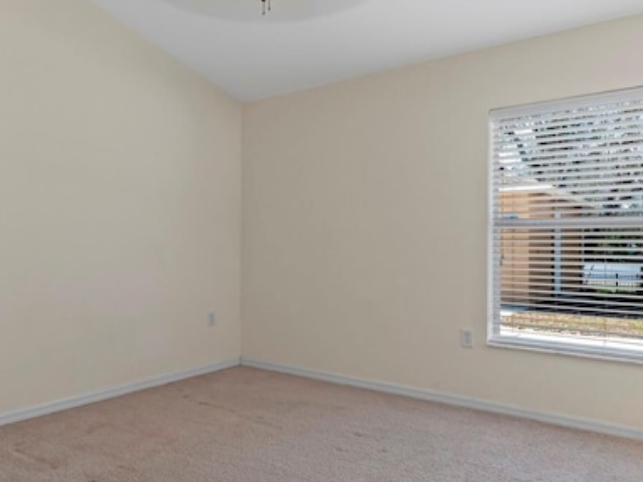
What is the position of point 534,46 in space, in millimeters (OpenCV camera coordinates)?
(1293, -1194, 3370)

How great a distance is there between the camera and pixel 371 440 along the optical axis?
9.56 feet

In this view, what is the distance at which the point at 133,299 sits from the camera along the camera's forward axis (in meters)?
3.75

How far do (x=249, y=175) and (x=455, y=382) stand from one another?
2387mm

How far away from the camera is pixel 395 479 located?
2.43 m

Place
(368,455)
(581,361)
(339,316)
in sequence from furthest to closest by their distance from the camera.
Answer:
1. (339,316)
2. (581,361)
3. (368,455)

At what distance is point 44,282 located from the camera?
320 centimetres

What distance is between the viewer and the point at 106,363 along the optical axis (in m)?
3.56

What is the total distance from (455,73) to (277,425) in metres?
2.55

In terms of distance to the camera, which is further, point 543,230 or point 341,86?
point 341,86

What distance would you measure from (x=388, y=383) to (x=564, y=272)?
1395 mm

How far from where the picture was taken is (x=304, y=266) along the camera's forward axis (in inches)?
169

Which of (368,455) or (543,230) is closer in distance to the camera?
(368,455)

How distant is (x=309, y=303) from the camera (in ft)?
14.0

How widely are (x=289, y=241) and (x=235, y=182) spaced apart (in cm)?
76

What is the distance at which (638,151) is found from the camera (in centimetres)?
311

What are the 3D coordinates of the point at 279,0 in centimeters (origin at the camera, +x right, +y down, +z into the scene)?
(-26, -142, 312)

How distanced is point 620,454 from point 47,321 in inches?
131

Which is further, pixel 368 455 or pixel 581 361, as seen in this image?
pixel 581 361

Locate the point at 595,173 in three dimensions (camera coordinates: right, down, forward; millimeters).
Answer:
(1577, -391, 3228)

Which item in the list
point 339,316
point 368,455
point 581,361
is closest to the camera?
point 368,455

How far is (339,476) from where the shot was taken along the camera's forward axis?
8.04 feet

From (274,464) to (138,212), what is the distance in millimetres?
2111
